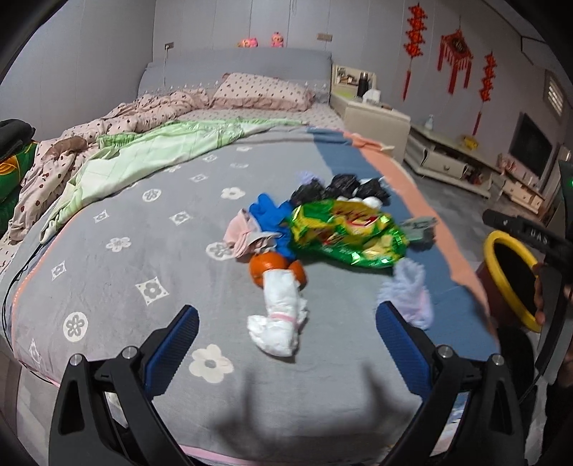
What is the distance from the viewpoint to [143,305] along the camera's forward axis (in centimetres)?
21.9

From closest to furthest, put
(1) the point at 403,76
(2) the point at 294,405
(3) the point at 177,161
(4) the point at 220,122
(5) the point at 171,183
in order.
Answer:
(2) the point at 294,405, (5) the point at 171,183, (3) the point at 177,161, (4) the point at 220,122, (1) the point at 403,76

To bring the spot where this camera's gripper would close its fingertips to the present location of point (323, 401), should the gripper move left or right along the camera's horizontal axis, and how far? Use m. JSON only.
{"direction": "right", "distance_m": 0.033}

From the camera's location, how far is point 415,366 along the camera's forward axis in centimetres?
6.3

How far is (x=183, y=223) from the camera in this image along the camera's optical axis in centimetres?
34.8

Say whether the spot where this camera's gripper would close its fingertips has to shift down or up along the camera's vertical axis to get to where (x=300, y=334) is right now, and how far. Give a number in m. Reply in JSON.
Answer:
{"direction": "down", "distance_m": 0.055}

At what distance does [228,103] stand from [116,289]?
1.65 meters

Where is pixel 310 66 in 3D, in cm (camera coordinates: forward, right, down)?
(154.5, 22.7, -166.2)

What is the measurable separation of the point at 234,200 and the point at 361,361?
34.2cm

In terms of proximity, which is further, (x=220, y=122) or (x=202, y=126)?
(x=220, y=122)

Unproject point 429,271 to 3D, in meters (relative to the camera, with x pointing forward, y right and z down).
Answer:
(0.275, 0.212, 0.039)

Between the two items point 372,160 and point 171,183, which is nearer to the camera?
point 171,183

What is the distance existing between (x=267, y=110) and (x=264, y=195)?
4.475ft

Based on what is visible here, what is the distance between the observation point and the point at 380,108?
3.685ft

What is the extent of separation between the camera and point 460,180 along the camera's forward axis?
1.79 metres

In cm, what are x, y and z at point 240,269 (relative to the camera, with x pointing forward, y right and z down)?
(27.5, -5.8, 3.1)

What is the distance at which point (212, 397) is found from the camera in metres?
0.15

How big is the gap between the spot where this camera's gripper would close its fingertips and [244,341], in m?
0.10

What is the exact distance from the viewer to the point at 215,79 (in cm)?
155.6

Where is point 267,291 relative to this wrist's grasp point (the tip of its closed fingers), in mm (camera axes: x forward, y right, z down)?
(76, -18, 10)

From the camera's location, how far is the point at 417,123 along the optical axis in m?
2.02

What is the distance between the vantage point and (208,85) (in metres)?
1.57

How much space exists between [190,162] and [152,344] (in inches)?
23.22

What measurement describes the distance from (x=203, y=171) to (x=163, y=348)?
1.671 ft

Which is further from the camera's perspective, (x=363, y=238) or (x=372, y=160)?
(x=372, y=160)

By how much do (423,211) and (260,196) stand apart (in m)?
0.35

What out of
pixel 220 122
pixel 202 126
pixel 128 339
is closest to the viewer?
pixel 128 339
